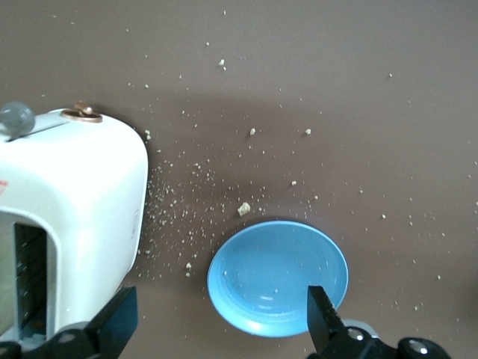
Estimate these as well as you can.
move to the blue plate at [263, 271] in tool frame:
41 mm right; 88 mm down; 248 mm forward
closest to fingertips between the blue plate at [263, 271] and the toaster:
the toaster
